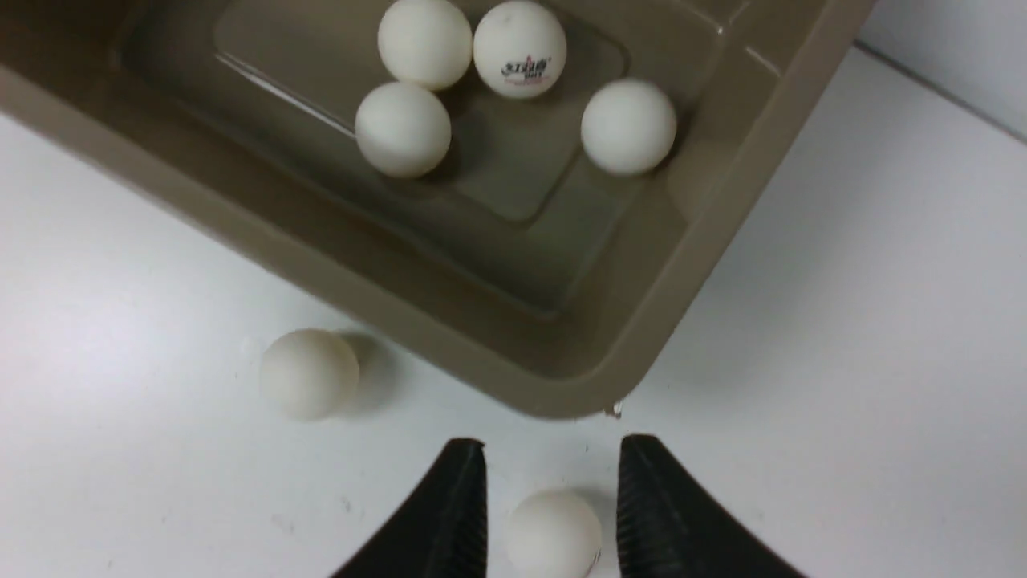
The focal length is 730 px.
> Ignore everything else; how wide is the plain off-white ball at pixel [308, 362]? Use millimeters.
Close to 38 mm.
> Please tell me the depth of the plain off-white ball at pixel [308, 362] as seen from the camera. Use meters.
Estimated at 0.287 m.
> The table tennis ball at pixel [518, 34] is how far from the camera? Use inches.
Roughly 11.4 in.
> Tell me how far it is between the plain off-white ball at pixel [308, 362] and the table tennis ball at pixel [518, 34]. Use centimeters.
roughly 15.4 cm
